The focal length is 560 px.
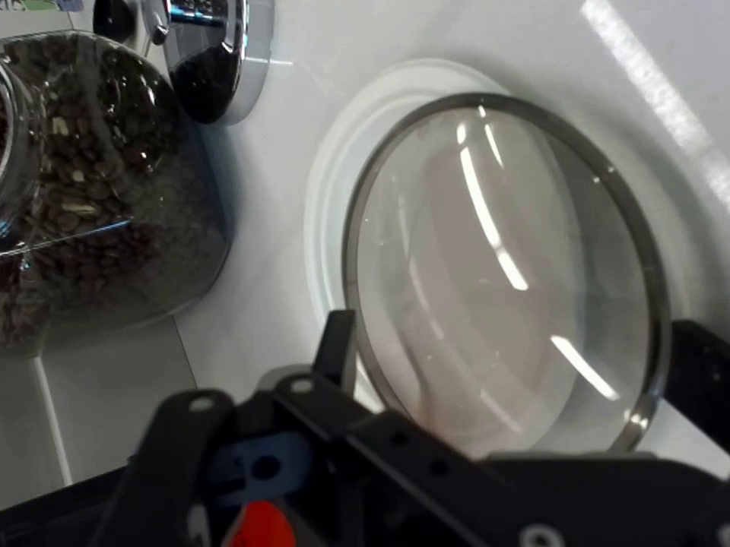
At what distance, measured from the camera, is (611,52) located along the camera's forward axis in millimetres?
154

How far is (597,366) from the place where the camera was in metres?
0.169

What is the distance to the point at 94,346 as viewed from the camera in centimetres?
46.1

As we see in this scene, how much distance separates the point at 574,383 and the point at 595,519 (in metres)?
0.100

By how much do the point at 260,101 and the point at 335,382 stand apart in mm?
237

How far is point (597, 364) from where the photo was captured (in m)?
0.169

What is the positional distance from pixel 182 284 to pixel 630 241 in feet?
1.000

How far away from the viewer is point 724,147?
13.5cm

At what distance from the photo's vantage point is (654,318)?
152 mm

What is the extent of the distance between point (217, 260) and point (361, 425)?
1.002 feet

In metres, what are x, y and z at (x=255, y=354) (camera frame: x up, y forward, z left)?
(-0.054, 0.380, 0.073)

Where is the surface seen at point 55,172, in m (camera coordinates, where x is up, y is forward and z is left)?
(0.053, 0.300, 0.160)

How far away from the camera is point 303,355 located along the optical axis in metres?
0.325

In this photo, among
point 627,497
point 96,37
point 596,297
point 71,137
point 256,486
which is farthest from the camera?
point 96,37

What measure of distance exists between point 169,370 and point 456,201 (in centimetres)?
35.6

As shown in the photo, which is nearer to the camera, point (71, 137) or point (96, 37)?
point (71, 137)

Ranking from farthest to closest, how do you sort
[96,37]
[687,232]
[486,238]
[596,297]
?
1. [96,37]
2. [486,238]
3. [596,297]
4. [687,232]

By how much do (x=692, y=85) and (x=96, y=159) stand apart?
0.285 m

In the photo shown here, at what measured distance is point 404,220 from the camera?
0.735ft

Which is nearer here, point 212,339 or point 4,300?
point 4,300

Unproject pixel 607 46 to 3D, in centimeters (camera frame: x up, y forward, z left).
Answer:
(6.5, 15.6, -6.9)

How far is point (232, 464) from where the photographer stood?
10.8 cm
